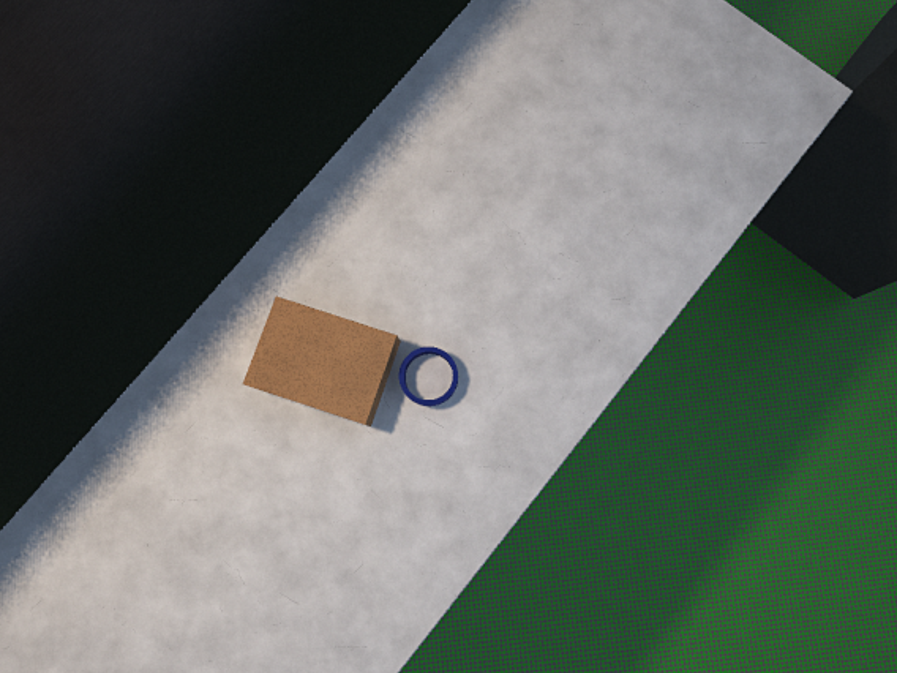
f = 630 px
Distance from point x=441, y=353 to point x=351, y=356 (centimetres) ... 14
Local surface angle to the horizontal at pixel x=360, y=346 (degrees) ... 0
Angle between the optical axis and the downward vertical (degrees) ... 11
